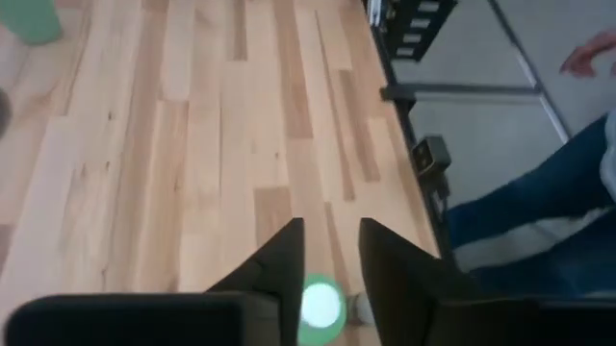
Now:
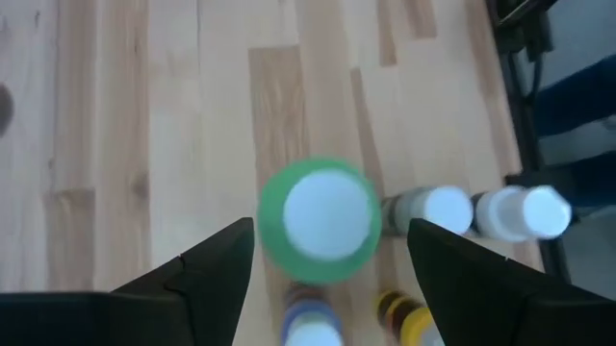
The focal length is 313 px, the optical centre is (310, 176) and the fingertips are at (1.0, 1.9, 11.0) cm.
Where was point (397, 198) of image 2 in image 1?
[357, 296]
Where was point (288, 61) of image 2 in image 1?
[281, 198]
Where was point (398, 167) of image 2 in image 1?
[358, 270]
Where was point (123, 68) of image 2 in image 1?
[165, 202]
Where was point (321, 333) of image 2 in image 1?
out of view
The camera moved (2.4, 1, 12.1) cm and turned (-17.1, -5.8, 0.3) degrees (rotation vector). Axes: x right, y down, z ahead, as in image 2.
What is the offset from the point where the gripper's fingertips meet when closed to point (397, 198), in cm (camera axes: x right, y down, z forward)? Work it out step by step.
In image 1: (357, 296)
Lens distortion: small, but the shift is too small to rely on once the turn is undone
Estimated depth ≈ 20.5 cm
Right of the camera = (x - centre x) × depth / focal length = (397 - 310) × 20.5 / 313 = 5.7 cm
Down from the camera = (y - centre y) × depth / focal length = (198 - 176) × 20.5 / 313 = 1.4 cm
Offset = (right, down, depth) - fingertips = (5.7, 1.4, 20.5) - (1.0, 1.9, 11.0) = (4.7, -0.5, 9.5) cm
Is that point where the fingertips would close? no
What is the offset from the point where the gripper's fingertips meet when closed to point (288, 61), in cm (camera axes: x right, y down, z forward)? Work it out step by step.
In image 1: (281, 198)
Lens distortion: small
With the camera's turn undone = (281, 198) rotated by (17.1, 5.8, -0.3) degrees = (313, 103)
Shift in y = 103 - 61 = 42 px
Pixels from centre = 103 - 176 = -73 px
Depth = (focal length × move down - pixels from centre × move ahead) / shift = (313 × 1 - (-73) × 12.1) / 42 = (313 - (-883.3)) / 42 = 1196.3 / 42 = 28.5 cm
Right of the camera = (x - centre x) × depth / focal length = (288 - 310) × 28.5 / 313 = -2.0 cm
Down from the camera = (y - centre y) × depth / focal length = (61 - 176) × 28.5 / 313 = -10.5 cm
Offset = (right, down, depth) - fingertips = (-2.0, -10.5, 28.5) - (1.0, 1.9, 11.0) = (-3.0, -12.4, 17.5) cm
Is that point where the fingertips would close? no
